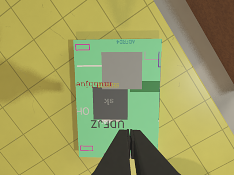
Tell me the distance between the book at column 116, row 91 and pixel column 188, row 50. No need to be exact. 79cm
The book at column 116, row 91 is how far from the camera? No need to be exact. 24cm
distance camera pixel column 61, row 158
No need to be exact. 29cm
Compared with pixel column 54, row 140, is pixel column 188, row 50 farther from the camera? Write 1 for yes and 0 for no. 1
